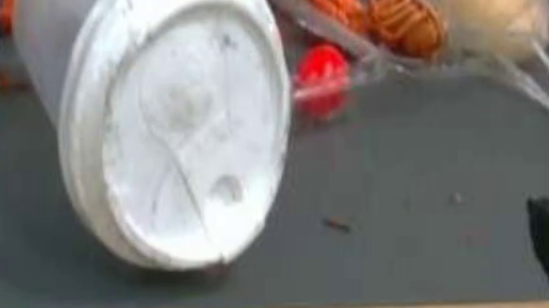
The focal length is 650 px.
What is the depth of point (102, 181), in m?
0.199
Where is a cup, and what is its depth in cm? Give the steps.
Position in the image: (154, 59)
Opposite edges: (57, 132), (282, 57)
Size in the image = √((282 − 57)² + (132 − 57)²) = 237 px
Real size ≈ 7.6 cm
Distance from the camera = focal length × real size / size in the image = 650 × 7.6 / 237 = 20.8 cm
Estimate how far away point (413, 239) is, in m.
0.271
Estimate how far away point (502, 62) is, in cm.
41.1
